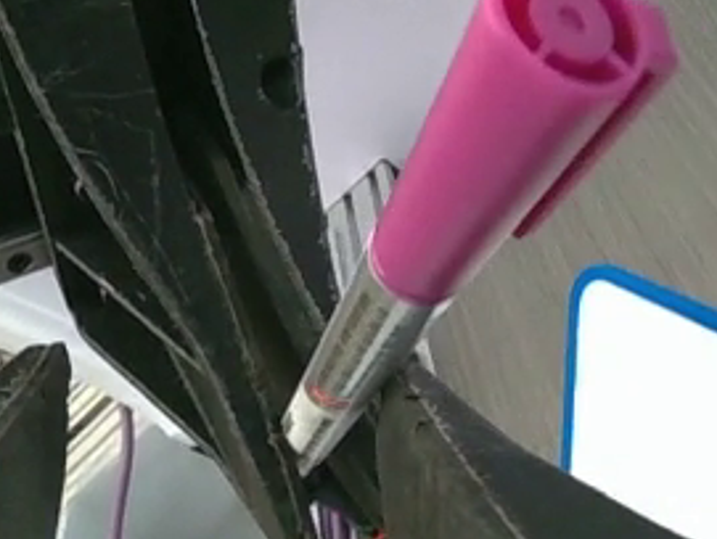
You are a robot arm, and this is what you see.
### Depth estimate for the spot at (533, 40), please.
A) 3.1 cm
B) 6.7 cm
B)

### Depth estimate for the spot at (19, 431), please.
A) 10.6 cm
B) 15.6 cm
A)

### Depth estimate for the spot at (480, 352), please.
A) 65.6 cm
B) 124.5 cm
A)

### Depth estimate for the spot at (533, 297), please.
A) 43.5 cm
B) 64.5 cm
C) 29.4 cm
B)

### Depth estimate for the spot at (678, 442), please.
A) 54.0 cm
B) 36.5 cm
B)

